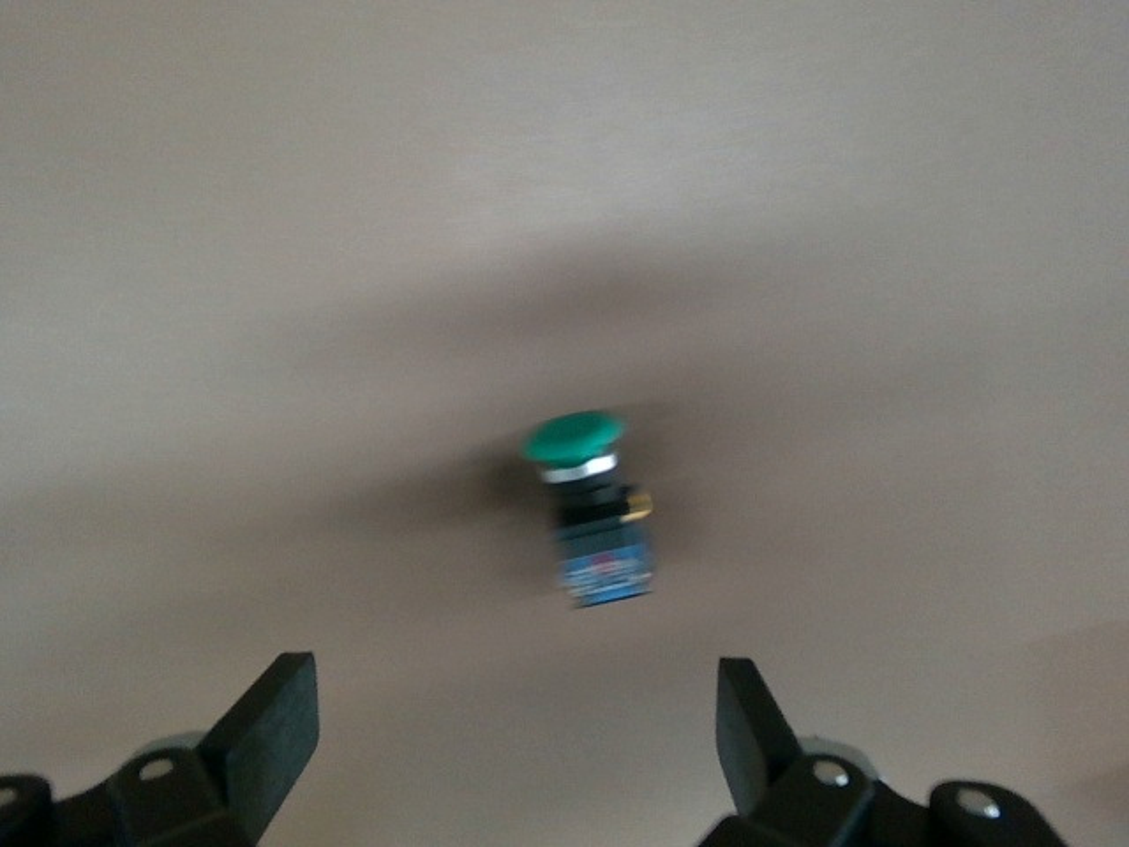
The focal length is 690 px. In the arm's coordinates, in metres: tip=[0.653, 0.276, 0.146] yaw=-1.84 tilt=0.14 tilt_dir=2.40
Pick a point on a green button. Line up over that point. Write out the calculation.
Green button: pixel (567, 442)
Where the gripper would land: (559, 493)
Offset right in the picture: about 0.004 m
Offset up in the picture: about 0.025 m
Picture right, in the arm's axes = (cos(yaw), sin(yaw)) = (cos(-1.84), sin(-1.84)) = (-0.266, -0.964)
Picture up, in the arm's axes = (-sin(yaw), cos(yaw)) = (0.964, -0.266)
Move = offset right * picture right + offset up * picture up = 0.004 * (-0.266, -0.964) + 0.025 * (0.964, -0.266) = (0.023, -0.011) m
New position = tip + move = (0.653, 0.276) + (0.023, -0.011) = (0.676, 0.265) m
Length of the move = sqrt(0.023^2 + (-0.011)^2) = 0.025 m
Already lined up (within 0.02 m)? 0.025 >= 0.02, so no
